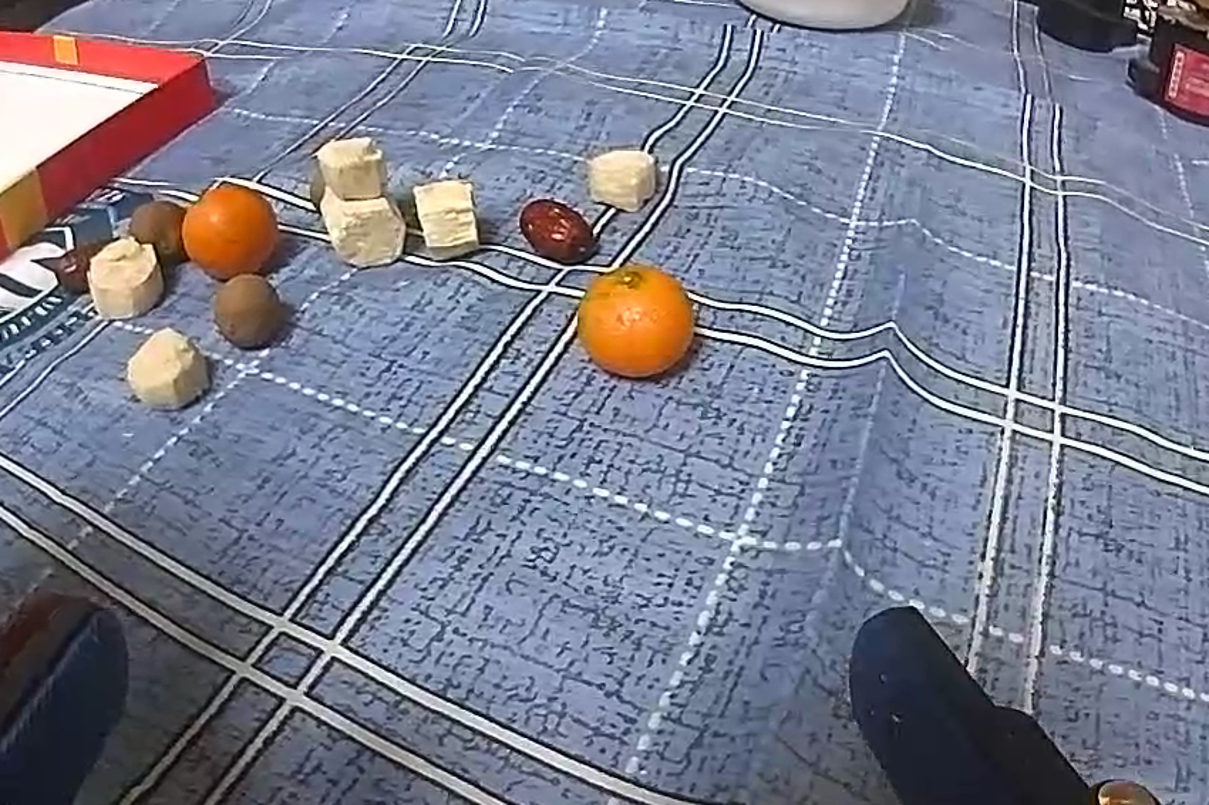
As the crow flies, the orange located at (x=636, y=319) to the dark brown round fruit located at (x=556, y=229) is 6.4 centimetres.
In reality, the orange located at (x=636, y=319) is 3.3 centimetres wide.
The camera's distance to the orange located at (x=636, y=319) comes out to 23.6 centimetres.
